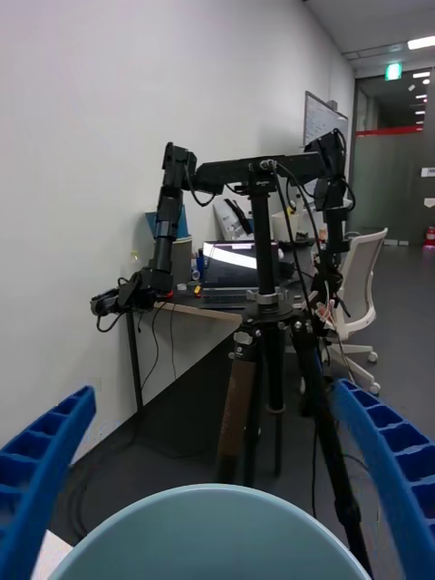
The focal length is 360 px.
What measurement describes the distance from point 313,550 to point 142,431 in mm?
1725

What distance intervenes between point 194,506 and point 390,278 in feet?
14.951

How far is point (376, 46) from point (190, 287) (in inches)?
194.91

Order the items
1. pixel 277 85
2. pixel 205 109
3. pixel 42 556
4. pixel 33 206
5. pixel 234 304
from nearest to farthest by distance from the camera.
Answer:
pixel 42 556 → pixel 33 206 → pixel 234 304 → pixel 205 109 → pixel 277 85

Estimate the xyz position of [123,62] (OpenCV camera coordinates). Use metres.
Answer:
(-0.395, -1.007, 1.532)

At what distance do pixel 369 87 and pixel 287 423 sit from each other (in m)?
6.101

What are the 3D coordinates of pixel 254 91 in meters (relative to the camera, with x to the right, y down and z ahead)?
(0.300, -1.516, 2.647)

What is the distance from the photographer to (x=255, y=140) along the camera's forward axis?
2.746 m

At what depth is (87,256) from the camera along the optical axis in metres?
1.492

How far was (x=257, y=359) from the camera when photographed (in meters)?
0.664

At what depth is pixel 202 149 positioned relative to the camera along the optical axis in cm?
213.4

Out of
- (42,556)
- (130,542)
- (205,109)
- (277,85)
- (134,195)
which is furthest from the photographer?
(277,85)

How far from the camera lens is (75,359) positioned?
4.943ft

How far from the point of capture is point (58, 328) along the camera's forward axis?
1.411 m

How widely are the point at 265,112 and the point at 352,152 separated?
3971 millimetres

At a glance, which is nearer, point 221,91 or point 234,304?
point 234,304

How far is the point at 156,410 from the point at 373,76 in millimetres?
6401

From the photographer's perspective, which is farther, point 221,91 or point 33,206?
point 221,91

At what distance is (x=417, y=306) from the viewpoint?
335.7 cm

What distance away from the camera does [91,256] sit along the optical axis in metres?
1.511

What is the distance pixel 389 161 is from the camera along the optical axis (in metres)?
5.871

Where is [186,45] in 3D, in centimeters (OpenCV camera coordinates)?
(-15.1, -132.9, 188.7)

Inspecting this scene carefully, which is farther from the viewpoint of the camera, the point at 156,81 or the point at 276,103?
the point at 276,103
